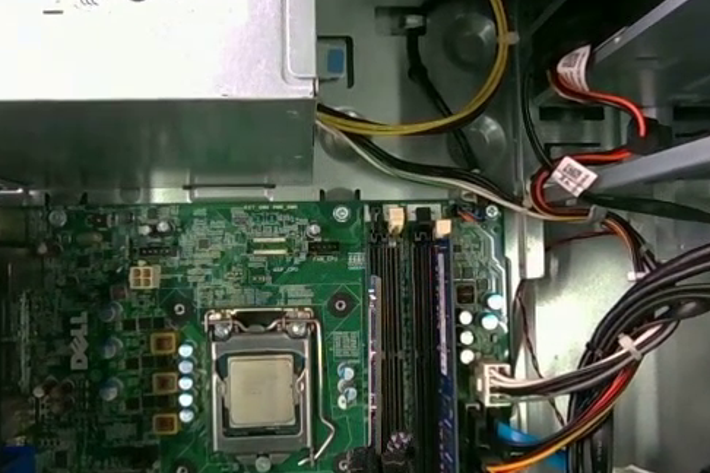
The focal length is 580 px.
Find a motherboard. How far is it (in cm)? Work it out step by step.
Pixel: (206, 356)
Endpoints: (13, 394), (478, 389)
Size in pixels = √((478 - 13)² + (394 - 389)²) = 465 px
Physical size ≈ 21.2 cm
Distance = focal length × physical size / size in pixels = 580 × 21.2 / 465 = 26.4 cm
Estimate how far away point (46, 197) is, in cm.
26.8
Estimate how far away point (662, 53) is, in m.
0.213
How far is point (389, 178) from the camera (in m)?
0.284
